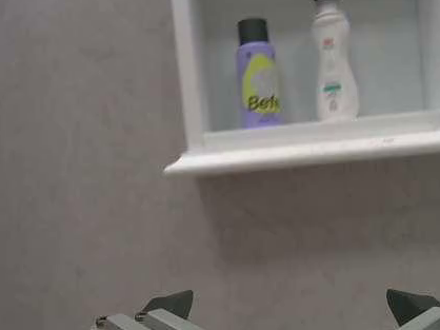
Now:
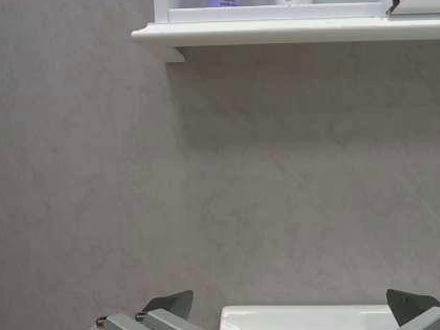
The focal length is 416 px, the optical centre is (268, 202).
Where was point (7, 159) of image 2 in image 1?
[30, 287]
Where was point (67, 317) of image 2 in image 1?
out of view
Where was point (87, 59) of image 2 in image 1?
[111, 176]
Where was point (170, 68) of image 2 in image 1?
[202, 182]
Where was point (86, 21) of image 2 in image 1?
[107, 136]
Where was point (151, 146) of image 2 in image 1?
[185, 264]
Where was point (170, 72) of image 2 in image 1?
[202, 186]
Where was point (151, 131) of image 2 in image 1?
[184, 248]
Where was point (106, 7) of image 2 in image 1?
[128, 120]
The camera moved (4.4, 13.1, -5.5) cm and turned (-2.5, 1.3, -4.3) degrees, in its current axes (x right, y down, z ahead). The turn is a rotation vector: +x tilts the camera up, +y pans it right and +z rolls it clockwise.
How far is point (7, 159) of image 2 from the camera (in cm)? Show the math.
Same point in image 1: (30, 287)
Lens distortion: small
With the camera's turn undone = (30, 287) rotated by (2.5, -1.3, 4.3) degrees = (14, 251)
Disparity in y = 251 - 159 = 92 px
Pixels from centre = 251 - 202 = 49 px
Depth = (focal length * move down - pixels from centre * move ahead) / disparity = (416 * 13.1 - 49 * (-5.5)) / 92 = (5449.6 - (-269.5)) / 92 = 5719.1 / 92 = 62.2 cm
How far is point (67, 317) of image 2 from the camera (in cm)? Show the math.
Same point in image 1: out of view, so can't triangulate
Depth by eye ~ 65.0 cm
